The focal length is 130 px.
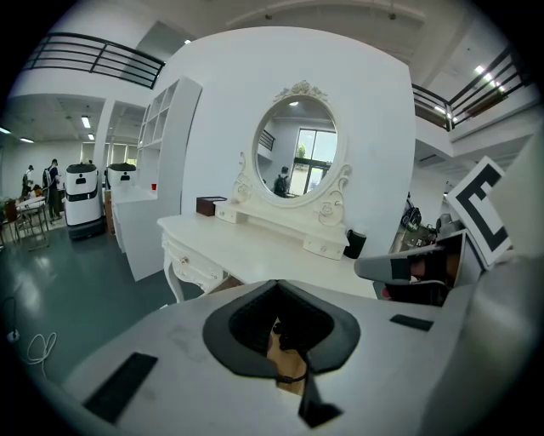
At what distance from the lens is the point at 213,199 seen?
77.4 cm

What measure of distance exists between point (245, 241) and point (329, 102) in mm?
774

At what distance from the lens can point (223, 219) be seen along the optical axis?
708mm

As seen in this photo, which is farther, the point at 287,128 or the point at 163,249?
the point at 163,249

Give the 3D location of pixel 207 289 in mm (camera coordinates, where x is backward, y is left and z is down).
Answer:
(-448, 272, 292)

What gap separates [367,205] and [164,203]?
152.0 centimetres

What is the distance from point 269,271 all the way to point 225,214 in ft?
1.491

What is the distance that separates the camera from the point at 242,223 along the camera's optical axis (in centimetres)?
71.9

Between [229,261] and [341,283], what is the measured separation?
1.186 ft

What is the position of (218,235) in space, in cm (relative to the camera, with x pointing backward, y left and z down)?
(-53.0, 24.3, 7.6)

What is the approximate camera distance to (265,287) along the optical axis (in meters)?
0.094

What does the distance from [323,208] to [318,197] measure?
59mm

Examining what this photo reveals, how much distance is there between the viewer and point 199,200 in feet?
2.388

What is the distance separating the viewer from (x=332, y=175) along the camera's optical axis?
21.51 inches

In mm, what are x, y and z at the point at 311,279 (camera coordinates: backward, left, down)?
(-360, -111, 187)

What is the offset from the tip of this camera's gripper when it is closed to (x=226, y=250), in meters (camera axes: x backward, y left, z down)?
(-0.322, 0.179, 0.063)

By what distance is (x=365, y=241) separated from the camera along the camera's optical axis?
51.5 cm

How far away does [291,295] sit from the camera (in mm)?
85

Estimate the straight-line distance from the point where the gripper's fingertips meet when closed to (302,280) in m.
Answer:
0.283

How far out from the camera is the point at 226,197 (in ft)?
2.836

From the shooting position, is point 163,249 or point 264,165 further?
point 163,249

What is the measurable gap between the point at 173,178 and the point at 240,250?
108.0 cm

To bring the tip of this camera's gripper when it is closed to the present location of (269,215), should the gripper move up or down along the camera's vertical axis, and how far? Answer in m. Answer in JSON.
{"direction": "up", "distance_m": 0.069}

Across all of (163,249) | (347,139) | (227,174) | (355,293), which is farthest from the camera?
(163,249)

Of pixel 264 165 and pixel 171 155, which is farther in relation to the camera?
pixel 171 155

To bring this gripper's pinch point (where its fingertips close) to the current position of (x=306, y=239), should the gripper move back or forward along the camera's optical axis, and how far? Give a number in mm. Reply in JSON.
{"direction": "forward", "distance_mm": 429}

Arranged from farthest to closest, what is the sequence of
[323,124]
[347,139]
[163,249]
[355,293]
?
[163,249], [323,124], [347,139], [355,293]
